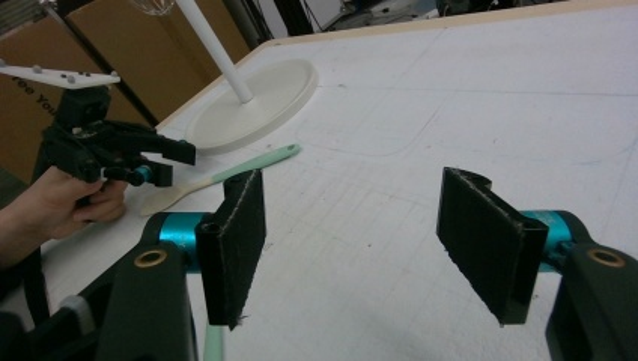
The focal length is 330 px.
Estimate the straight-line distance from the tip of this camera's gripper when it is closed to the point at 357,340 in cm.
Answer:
10.3

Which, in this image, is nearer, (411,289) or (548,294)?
(548,294)

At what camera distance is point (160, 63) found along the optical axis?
1.791 metres

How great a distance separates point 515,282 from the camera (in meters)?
0.069

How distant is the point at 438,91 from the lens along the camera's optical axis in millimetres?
308

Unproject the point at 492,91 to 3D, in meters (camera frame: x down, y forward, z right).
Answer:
(-0.076, 0.276, 0.147)

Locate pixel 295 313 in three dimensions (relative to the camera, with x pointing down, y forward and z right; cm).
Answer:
(8.3, 20.3, -1.5)

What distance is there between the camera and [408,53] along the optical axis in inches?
15.35

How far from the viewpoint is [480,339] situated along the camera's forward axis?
153 mm

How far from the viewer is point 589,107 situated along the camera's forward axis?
0.221 meters

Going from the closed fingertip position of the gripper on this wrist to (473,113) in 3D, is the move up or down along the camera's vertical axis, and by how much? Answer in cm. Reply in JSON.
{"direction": "up", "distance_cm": 6.1}

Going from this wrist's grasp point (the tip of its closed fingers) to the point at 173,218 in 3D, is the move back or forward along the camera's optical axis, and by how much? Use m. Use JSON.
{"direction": "back", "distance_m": 0.034}

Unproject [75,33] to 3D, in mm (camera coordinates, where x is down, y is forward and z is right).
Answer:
(-705, 1562, -1172)

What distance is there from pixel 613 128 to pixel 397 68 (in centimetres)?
21.6

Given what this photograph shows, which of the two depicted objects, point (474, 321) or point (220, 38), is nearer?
point (474, 321)

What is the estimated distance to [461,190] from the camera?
3.52 inches

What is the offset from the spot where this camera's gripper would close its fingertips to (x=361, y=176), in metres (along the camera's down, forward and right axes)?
(-0.009, 0.155, 0.026)

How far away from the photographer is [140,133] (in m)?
0.365

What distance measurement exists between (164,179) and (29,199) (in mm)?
149

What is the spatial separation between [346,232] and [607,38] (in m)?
0.264

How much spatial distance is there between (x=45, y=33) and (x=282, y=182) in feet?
5.979

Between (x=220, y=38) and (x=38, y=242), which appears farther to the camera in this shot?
(x=220, y=38)

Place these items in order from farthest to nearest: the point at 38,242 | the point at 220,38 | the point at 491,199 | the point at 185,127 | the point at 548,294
the point at 220,38
the point at 185,127
the point at 38,242
the point at 548,294
the point at 491,199

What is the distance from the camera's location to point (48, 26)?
1.488 m

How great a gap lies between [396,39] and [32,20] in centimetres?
191.3

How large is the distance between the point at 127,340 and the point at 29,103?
2012mm

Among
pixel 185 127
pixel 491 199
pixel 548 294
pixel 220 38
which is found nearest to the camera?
pixel 491 199
